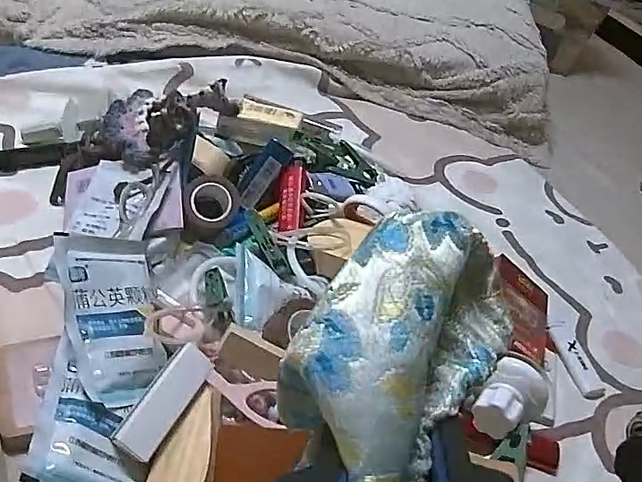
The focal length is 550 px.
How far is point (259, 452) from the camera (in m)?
0.24
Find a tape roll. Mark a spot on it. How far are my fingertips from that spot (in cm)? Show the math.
Where the fingertips would meet: at (385, 430), depth ~ 13.1 cm
Tape roll: at (210, 201), depth ~ 37.1 cm
Forward = object depth - fingertip depth = 37.1 - 13.1 = 24.0 cm
Right of the fingertips ~ -12.3 cm
Down from the fingertips ~ -9.5 cm
Total distance = sqrt(forward**2 + right**2 + down**2) = sqrt(24.0**2 + (-12.3)**2 + (-9.5)**2) = 28.6 cm
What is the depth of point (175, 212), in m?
0.34
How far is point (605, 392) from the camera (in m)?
0.39
